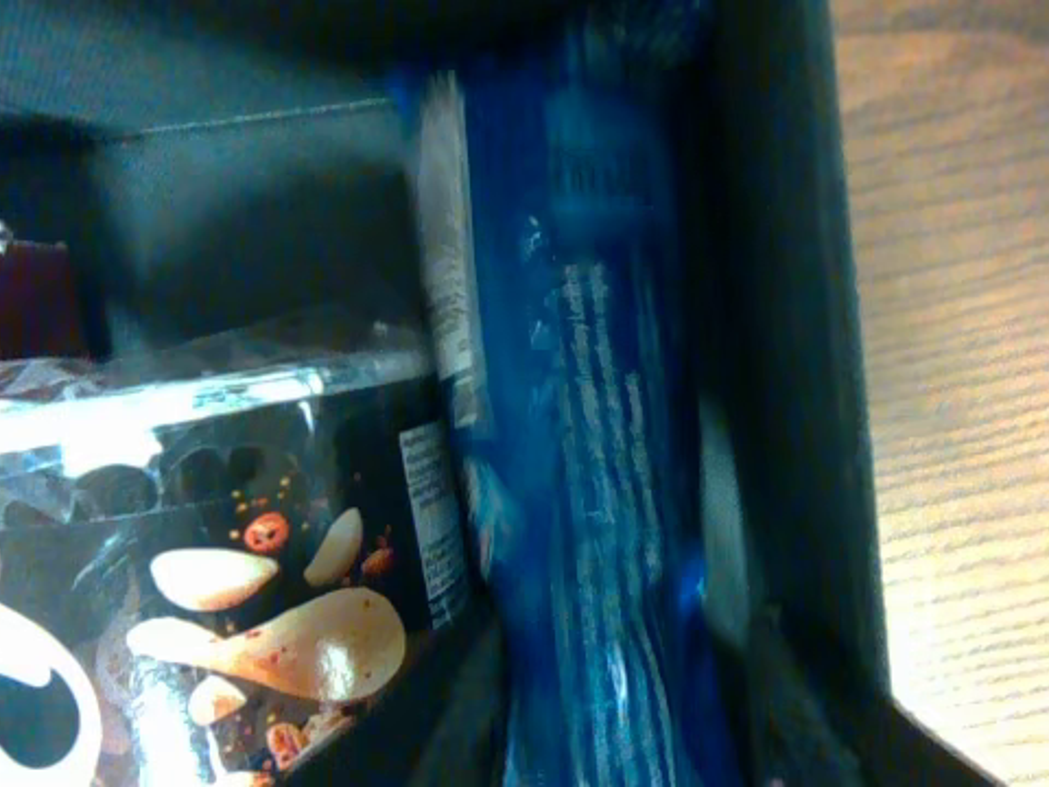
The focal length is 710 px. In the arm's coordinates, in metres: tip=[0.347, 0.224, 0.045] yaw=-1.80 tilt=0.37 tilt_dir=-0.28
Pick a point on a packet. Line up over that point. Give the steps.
Packet: pixel (195, 512)
Going straight down, the gripper lands at: (621, 650)
Error right in the image ≈ -0.053 m
Error up in the image ≈ 0.020 m
Image right, in the arm's axes = (cos(yaw), sin(yaw)) = (cos(-1.80), sin(-1.80)) = (-0.227, -0.974)
Image up, in the arm's axes = (-sin(yaw), cos(yaw)) = (0.974, -0.227)
Move = error right × image right + error up × image up = -0.053 × (-0.227, -0.974) + 0.020 × (0.974, -0.227) = (0.032, 0.047) m
Goal = tip + move = (0.347, 0.224) + (0.032, 0.047) = (0.379, 0.271) m
Distance to move = √(0.032² + 0.047²) = 0.057 m
Lined up to begin with (within 0.02 m)? 0.057 ≥ 0.02, so no
